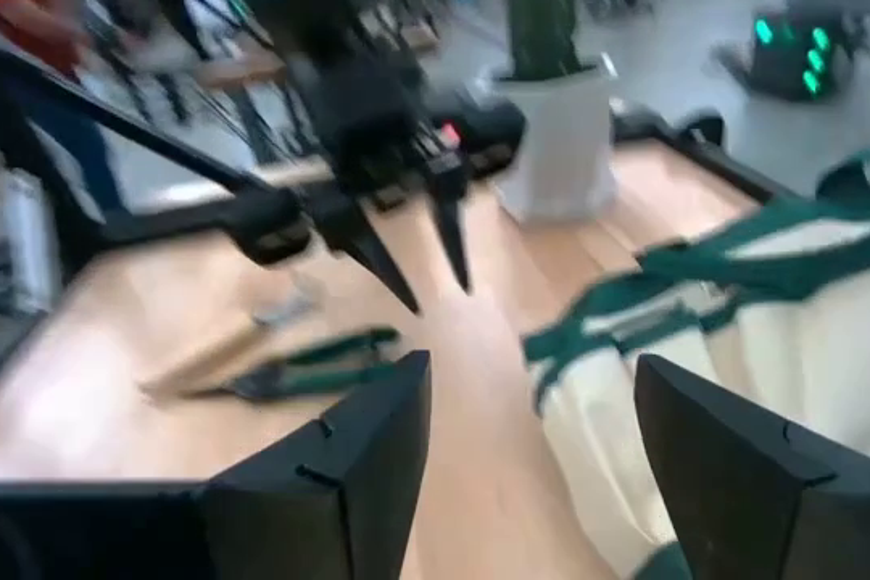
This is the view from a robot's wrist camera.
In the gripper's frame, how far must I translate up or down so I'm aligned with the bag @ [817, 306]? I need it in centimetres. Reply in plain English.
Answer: Move the gripper 3 cm down.
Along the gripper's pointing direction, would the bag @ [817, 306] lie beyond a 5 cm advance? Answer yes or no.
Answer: yes
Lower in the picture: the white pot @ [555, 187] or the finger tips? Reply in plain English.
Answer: The finger tips are lower in the picture.
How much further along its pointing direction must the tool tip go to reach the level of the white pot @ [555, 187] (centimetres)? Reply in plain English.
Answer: 42 cm.
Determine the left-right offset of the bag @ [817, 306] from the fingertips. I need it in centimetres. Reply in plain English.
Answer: Just about 12 cm right.
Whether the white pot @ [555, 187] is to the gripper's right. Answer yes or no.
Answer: yes
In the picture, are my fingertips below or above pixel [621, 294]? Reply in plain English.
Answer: In the picture, the fingertips are below pixel [621, 294].
